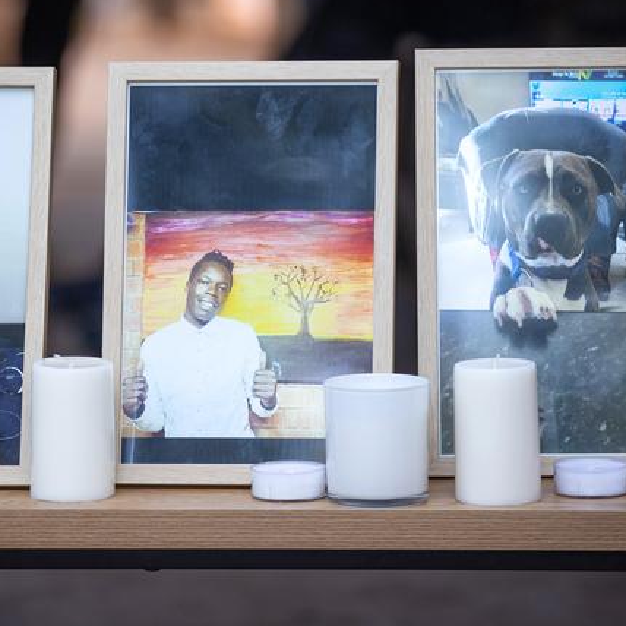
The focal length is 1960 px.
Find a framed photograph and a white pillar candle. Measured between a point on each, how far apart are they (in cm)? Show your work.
Framed photograph: pixel (244, 258), depth ≈ 161.0 cm
White pillar candle: pixel (496, 432), depth ≈ 151.7 cm
Gap across the image ≈ 23.7 cm
Depth gap = 161.0 − 151.7 = 9.3 cm
Distance = √(gap across the image² + depth gap²) = √(23.7² + 9.3²) = 25.5 cm
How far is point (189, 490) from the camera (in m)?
1.579
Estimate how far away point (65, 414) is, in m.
1.531
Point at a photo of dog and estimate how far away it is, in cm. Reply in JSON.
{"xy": [569, 246], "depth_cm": 160.7}
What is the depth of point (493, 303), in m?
1.606
